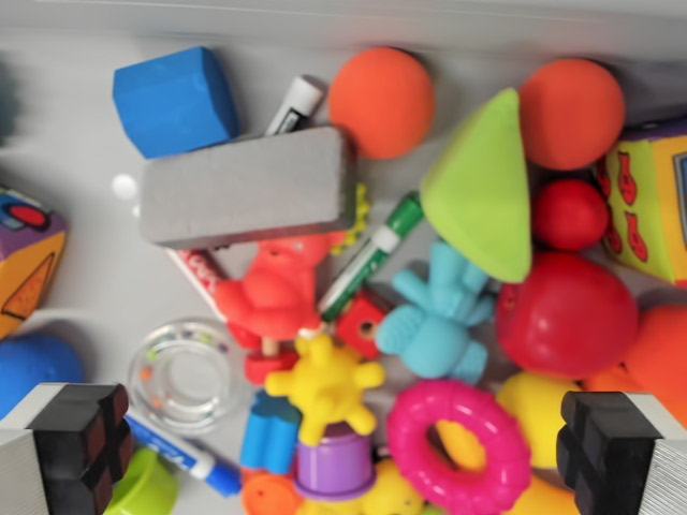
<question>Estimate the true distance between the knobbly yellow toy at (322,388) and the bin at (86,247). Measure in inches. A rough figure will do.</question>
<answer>7</answer>
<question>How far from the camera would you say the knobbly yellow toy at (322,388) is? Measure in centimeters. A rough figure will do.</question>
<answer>34</answer>
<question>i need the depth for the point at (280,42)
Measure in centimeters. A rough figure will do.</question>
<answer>32</answer>
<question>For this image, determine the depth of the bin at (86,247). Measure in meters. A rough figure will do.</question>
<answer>0.37</answer>
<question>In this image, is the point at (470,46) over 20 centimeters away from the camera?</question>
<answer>yes</answer>
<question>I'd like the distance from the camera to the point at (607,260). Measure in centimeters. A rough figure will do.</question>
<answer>36</answer>
